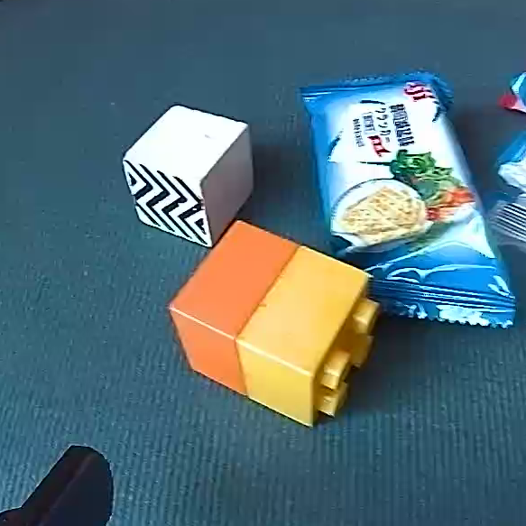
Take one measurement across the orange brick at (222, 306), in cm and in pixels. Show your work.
True span ≈ 4.2 cm
Opposite edges: (199, 372), (251, 225)
Span in the image = √((251 − 199)² + (372 − 225)²) = 156 px
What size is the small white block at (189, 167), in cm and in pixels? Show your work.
True span ≈ 4.1 cm
Opposite edges: (166, 231), (210, 113)
Span in the image = √((210 − 166)² + (231 − 113)²) = 126 px
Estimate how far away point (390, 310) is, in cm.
15.7
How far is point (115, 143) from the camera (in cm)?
21.1
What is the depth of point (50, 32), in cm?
27.1
